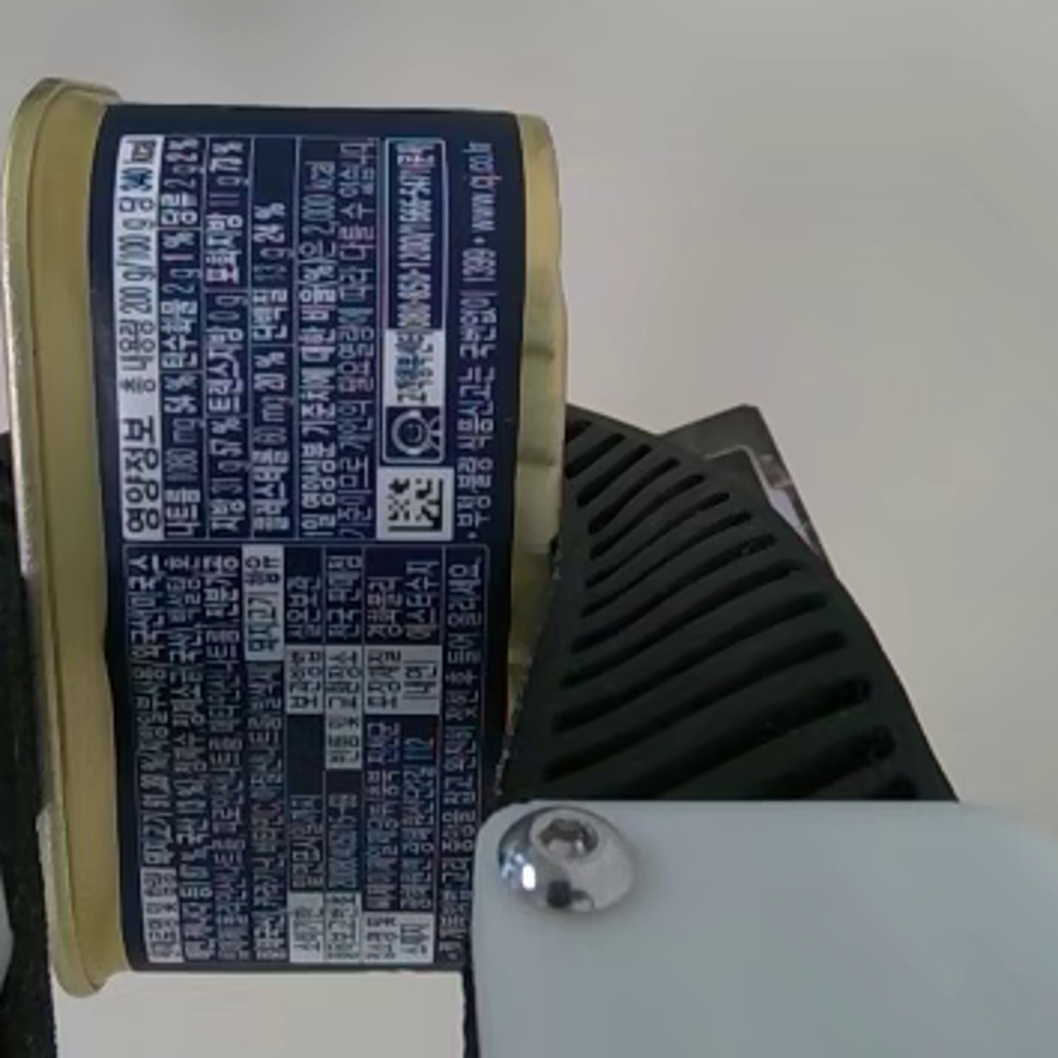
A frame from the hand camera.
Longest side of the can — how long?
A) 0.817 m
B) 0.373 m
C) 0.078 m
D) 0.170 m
C
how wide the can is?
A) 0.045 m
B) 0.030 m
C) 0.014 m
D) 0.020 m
A
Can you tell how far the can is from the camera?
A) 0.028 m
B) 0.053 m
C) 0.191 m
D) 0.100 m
D
